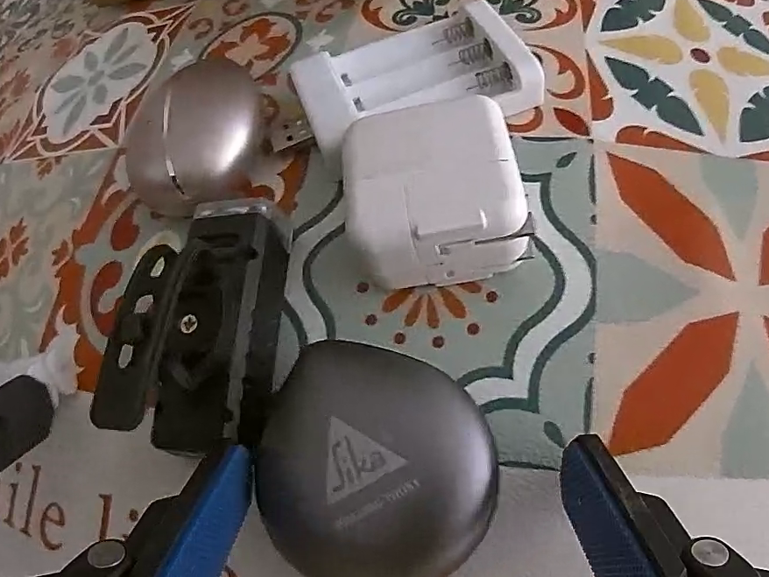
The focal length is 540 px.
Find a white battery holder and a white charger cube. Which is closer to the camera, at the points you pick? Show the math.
White battery holder: pixel (460, 54), depth ≈ 16.9 cm
White charger cube: pixel (435, 193), depth ≈ 12.5 cm
Comparison: 12.5 < 16.9
Closer to the camera: white charger cube
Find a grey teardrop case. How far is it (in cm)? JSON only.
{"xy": [377, 453], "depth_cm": 10.2}
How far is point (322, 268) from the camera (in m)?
0.16
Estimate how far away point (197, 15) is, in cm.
22.7
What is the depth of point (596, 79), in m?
0.17
